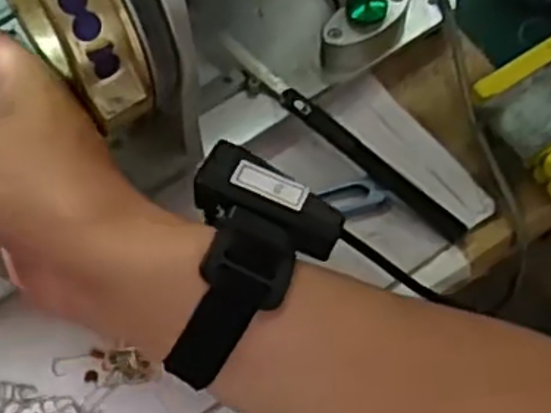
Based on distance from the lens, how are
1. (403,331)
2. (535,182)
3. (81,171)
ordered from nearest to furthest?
(81,171) < (403,331) < (535,182)

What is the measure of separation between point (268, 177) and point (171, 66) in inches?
2.63

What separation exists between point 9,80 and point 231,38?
0.593 ft

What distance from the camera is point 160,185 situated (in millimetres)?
455

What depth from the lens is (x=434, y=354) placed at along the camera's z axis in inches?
15.10

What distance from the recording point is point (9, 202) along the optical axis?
0.340 metres

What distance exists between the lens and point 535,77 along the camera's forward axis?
1.587 ft

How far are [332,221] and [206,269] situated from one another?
72 millimetres

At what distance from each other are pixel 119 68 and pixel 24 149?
52 millimetres

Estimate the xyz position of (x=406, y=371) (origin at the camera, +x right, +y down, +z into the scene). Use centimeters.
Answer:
(5.8, 7.3, 38.7)

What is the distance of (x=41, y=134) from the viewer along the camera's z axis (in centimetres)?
34.6

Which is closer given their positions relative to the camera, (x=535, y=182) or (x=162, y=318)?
(x=162, y=318)

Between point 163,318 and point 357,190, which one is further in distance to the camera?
point 357,190

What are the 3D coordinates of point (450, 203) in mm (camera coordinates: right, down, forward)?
(97, -1, 487)

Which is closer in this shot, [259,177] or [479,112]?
[259,177]

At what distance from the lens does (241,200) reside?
1.270 ft

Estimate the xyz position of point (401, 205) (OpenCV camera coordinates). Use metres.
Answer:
(0.070, -0.001, 0.485)

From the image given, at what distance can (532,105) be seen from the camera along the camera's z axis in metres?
0.474

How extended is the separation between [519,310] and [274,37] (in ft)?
2.226

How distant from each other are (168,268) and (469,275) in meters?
0.198

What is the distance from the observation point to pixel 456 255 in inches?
18.48

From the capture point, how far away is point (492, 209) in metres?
0.478

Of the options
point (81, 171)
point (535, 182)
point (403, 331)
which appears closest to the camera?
point (81, 171)
